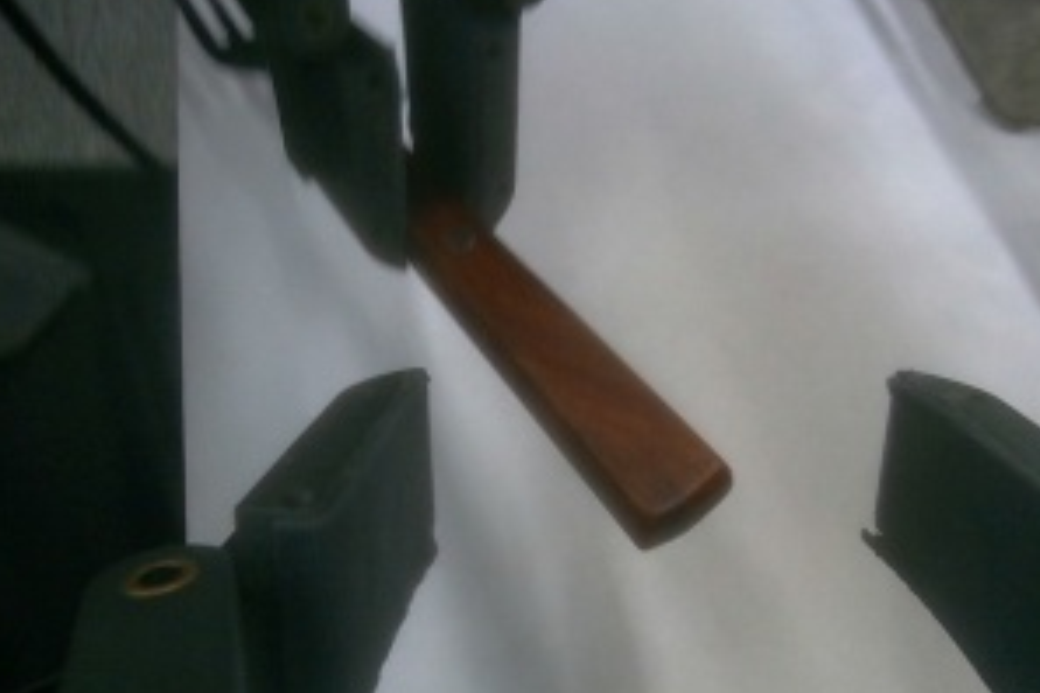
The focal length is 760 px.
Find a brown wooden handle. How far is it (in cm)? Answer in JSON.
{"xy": [646, 463], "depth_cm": 10.4}
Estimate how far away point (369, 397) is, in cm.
8.7
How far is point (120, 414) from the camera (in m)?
0.214
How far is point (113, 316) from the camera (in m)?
0.226
